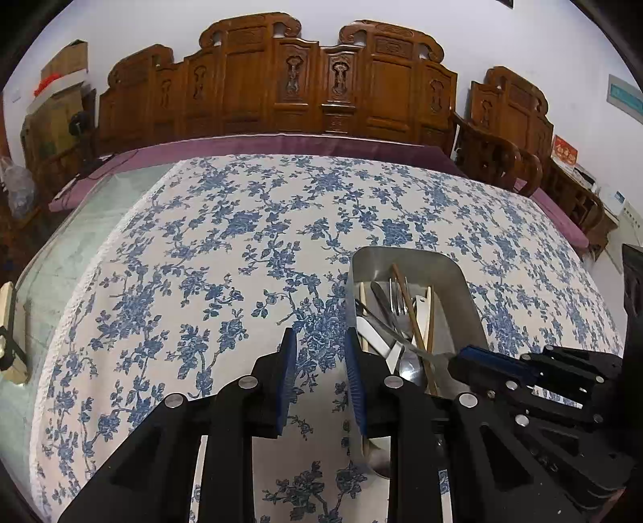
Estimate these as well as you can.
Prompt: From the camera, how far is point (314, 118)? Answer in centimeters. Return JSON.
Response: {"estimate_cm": 99}

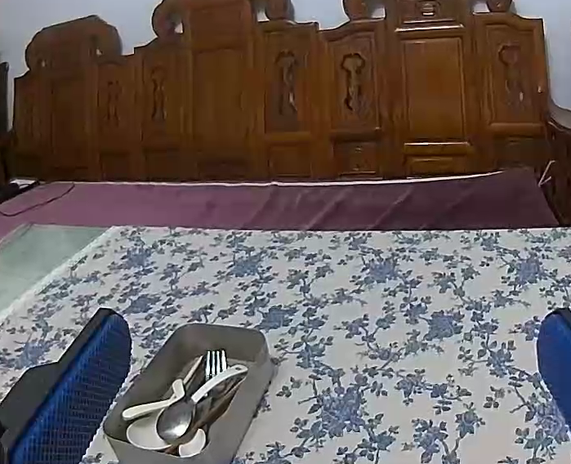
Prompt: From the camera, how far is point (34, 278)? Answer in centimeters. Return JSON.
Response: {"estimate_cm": 90}

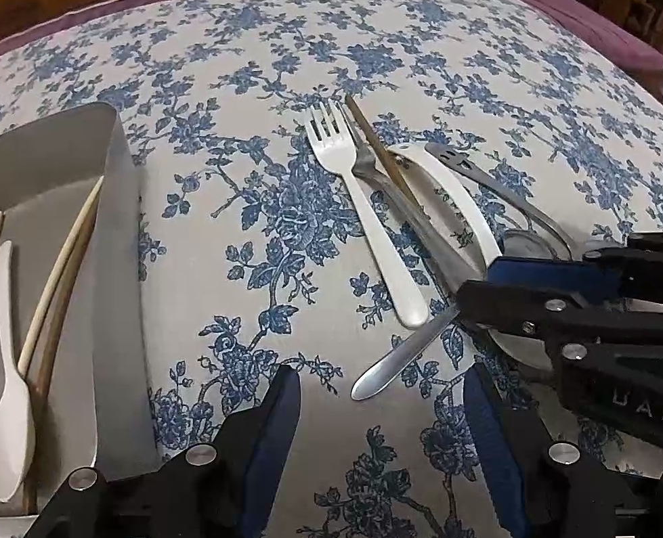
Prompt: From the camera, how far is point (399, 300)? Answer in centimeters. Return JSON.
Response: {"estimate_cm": 19}

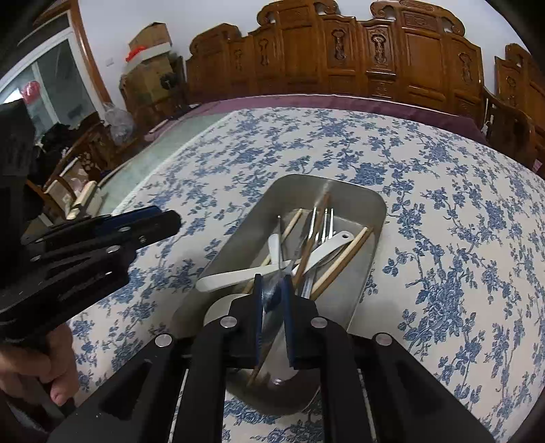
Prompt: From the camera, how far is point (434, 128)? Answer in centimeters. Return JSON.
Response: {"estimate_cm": 35}

